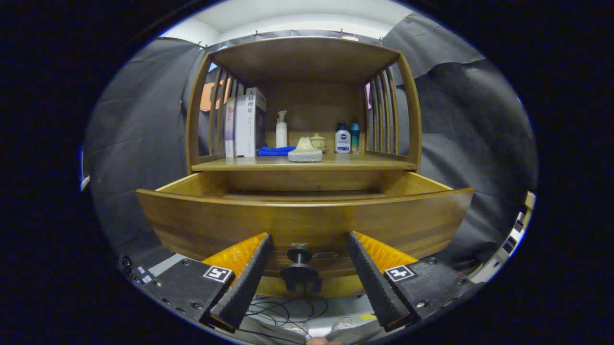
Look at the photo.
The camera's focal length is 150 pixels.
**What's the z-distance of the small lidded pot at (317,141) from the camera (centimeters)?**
The camera is 54.5 cm from the small lidded pot at (317,141).

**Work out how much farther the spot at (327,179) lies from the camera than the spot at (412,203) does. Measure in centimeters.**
About 30.5 cm further away.

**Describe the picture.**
A fisheye view shows a gripper's two jaws in front of an open wooden drawer, with bottles, boxes and a blue item on the shelf above it.

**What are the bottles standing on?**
A wooden shelf

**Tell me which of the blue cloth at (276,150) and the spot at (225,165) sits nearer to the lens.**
The spot at (225,165) is nearer the lens.

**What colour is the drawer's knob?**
The knob is black.

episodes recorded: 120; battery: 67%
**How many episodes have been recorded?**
120 episodes

